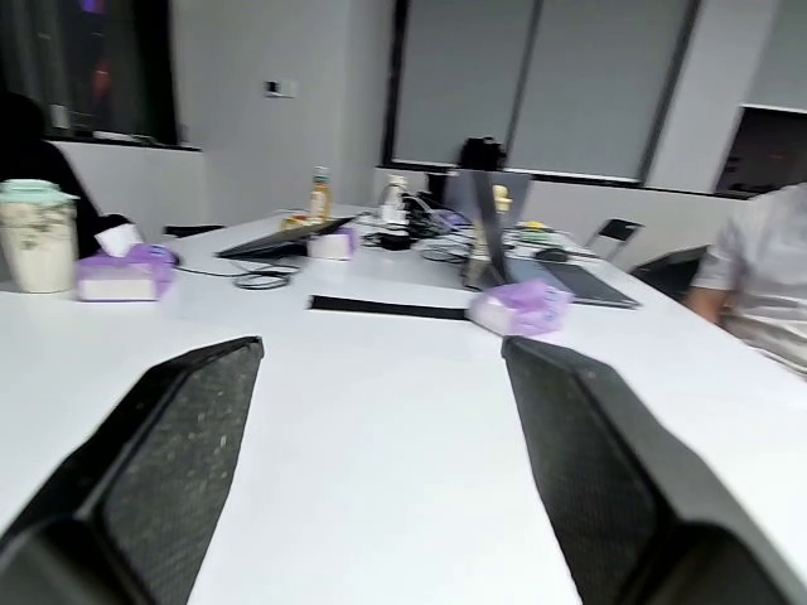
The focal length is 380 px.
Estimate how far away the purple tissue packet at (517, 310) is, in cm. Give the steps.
Real span ≈ 15.6 cm
Edges: (473, 319), (572, 300)
Span in pixels = √((572 − 473)² + (319 − 300)²) = 101 px
Depth = focal length × real span ÷ span in pixels = 380 × 15.6 ÷ 101 = 58.7 cm
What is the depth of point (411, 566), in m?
0.229
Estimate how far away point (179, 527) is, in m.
0.065
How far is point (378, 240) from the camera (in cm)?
113.2
